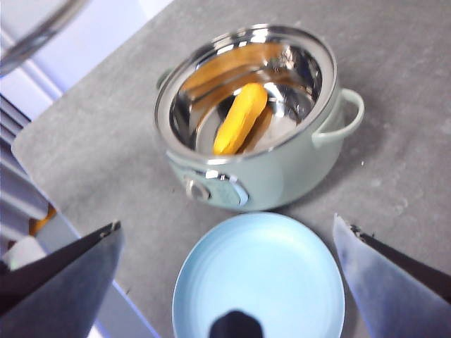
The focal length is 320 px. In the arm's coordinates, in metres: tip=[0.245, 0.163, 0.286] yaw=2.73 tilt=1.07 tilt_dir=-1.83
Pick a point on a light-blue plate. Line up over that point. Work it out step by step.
Light-blue plate: at (261, 265)
Where the gripper would land: below the picture
Gap right in the picture ≈ -0.032 m
Gap up in the picture ≈ 0.093 m
Picture right, in the arm's axes = (cos(yaw), sin(yaw)) = (cos(2.73), sin(2.73)) = (-0.916, 0.400)
Picture up, in the arm's axes = (-sin(yaw), cos(yaw)) = (-0.400, -0.916)
Move = gap right · picture right + gap up · picture up = -0.032 · (-0.916, 0.400) + 0.093 · (-0.400, -0.916) = (-0.008, -0.098) m
New position = tip + move = (0.245, 0.163) + (-0.008, -0.098) = (0.237, 0.065) m
Distance to move = √((-0.008)² + (-0.098)²) = 0.098 m
Lined up before the move (within 0.02 m)? 0.098 ≥ 0.02, so no
